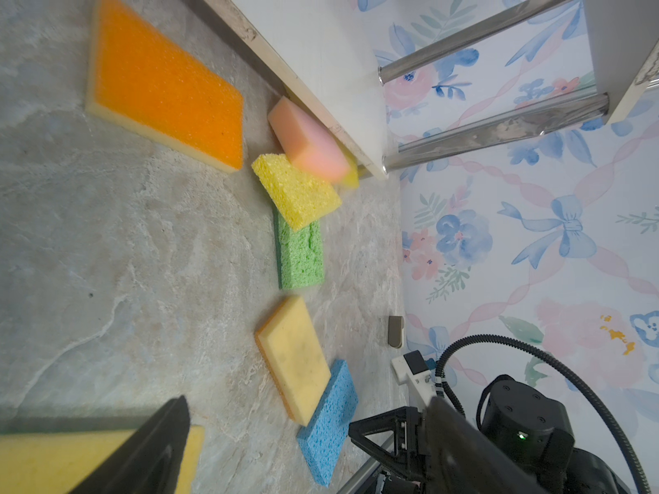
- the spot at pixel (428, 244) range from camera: 840 mm
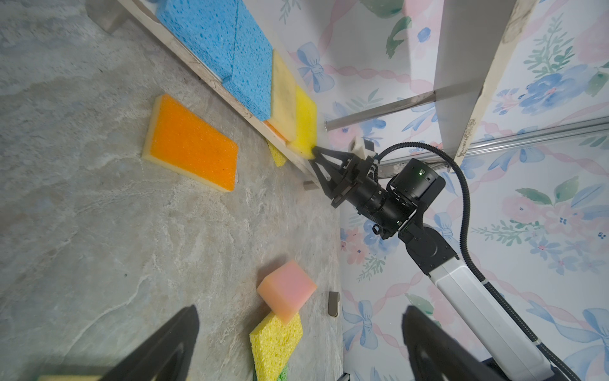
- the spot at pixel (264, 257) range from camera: 384 mm
